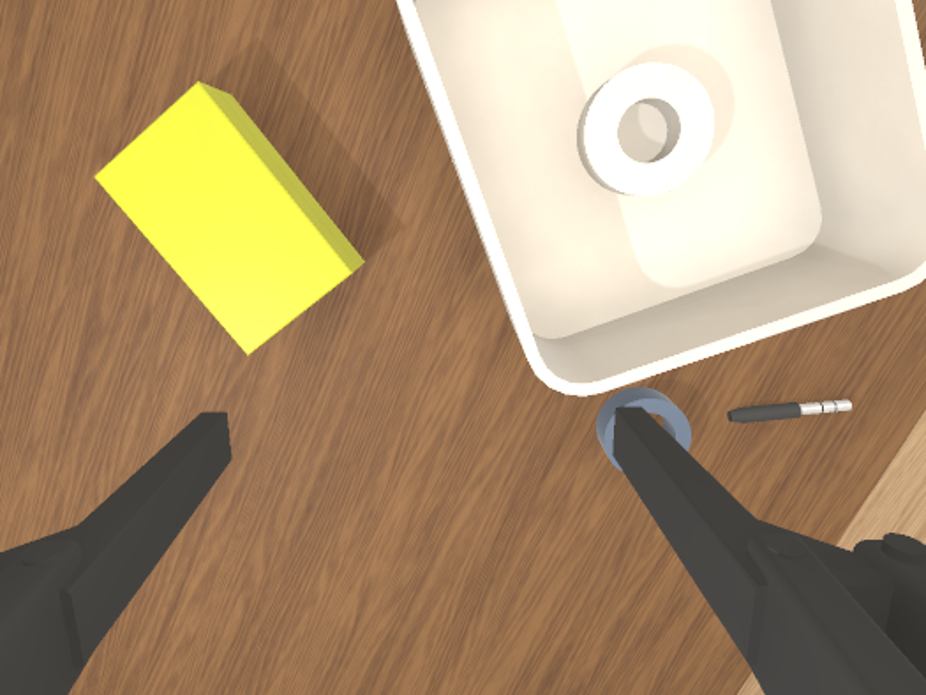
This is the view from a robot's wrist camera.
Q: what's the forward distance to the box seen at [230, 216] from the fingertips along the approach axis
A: Roughly 173 millimetres
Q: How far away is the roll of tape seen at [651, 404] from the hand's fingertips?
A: Roughly 240 millimetres
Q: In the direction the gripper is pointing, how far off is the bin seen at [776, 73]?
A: Roughly 206 millimetres
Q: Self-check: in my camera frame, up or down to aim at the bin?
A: Up
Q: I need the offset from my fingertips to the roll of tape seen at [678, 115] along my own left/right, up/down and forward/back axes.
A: 127 millimetres right, 86 millimetres up, 189 millimetres forward
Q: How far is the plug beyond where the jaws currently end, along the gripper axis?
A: Roughly 197 millimetres
